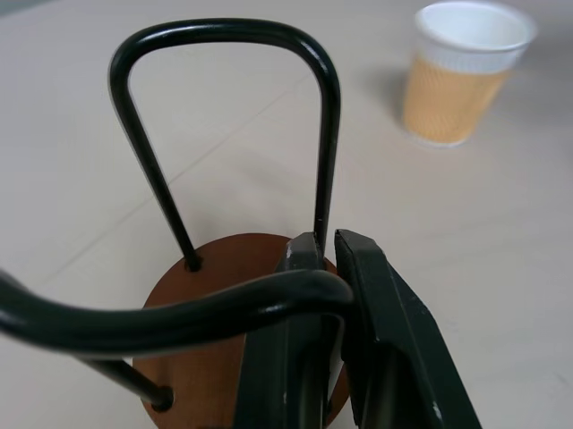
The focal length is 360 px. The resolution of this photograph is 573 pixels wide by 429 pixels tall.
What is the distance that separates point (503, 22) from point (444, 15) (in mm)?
40

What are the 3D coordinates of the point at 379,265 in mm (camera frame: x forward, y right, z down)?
(73, 19, 10)

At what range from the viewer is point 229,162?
262 millimetres

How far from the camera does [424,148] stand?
0.917 feet

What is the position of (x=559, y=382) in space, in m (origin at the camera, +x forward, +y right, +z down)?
(0.164, 0.128, 0.079)

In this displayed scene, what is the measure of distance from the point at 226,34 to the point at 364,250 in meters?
0.053

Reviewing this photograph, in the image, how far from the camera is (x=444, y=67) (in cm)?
23.3

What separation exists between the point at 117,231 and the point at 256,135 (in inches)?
5.00

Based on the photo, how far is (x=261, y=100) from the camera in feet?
1.027

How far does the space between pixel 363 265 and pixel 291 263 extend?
0.015 m

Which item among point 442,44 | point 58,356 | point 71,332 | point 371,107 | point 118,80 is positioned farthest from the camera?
point 371,107

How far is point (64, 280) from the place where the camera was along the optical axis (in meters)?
0.198

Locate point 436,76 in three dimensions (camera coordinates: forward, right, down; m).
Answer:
(0.239, 0.102, -0.095)

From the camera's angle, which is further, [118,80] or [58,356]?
[58,356]

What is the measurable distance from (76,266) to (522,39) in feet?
1.048

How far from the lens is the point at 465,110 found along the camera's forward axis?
0.255 m

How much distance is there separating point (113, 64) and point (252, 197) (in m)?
0.163

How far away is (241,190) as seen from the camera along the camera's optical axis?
242 millimetres

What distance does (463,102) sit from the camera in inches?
9.81

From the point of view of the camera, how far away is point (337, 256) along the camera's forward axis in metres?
0.085

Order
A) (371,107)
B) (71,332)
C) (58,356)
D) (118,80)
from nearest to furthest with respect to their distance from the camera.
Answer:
(71,332), (118,80), (58,356), (371,107)

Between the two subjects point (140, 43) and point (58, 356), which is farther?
point (58, 356)

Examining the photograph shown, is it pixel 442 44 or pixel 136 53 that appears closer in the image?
pixel 136 53
